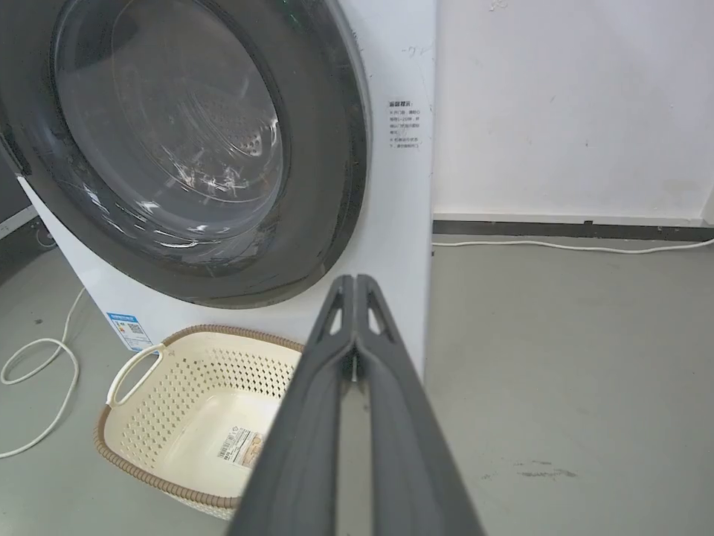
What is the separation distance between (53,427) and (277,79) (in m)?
0.758

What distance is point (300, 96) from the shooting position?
0.335 meters

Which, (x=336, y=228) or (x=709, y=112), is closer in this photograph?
(x=336, y=228)

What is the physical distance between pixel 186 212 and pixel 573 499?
26.95 inches

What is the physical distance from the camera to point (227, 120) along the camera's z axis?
436 mm

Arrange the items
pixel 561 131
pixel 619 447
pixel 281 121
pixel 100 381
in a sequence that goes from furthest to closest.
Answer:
1. pixel 561 131
2. pixel 100 381
3. pixel 619 447
4. pixel 281 121

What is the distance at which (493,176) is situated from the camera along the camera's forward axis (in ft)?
3.018

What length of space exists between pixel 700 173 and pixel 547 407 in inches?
26.66

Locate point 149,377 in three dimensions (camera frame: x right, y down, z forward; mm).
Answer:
(-331, 175, 569)

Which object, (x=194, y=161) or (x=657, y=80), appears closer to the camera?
(x=194, y=161)

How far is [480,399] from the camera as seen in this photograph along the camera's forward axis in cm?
64.1

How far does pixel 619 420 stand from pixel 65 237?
3.098ft

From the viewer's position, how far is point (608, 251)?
91.6 cm

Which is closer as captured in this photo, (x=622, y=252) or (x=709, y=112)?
(x=709, y=112)

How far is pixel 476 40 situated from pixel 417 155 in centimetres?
55.5

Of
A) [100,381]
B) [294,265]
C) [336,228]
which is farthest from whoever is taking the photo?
[100,381]

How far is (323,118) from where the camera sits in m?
0.336

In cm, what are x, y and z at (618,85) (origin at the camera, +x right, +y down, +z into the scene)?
(54.4, -38.0, 75.4)

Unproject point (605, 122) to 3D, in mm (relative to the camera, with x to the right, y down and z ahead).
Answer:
(542, -319, 799)

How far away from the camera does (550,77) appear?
77.2 cm

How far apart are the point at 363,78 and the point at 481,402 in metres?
0.548

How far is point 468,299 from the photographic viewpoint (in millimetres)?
837

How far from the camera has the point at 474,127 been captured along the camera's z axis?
33.84 inches
